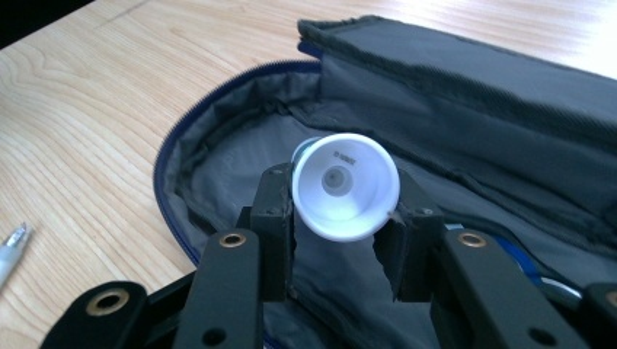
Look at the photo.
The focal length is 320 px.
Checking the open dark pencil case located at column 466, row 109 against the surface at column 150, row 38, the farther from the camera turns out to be the surface at column 150, row 38.
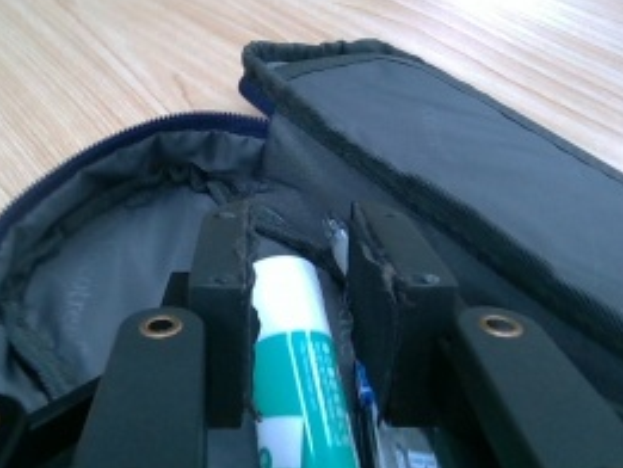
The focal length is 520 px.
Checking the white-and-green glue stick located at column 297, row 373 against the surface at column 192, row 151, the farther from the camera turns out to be the surface at column 192, row 151.
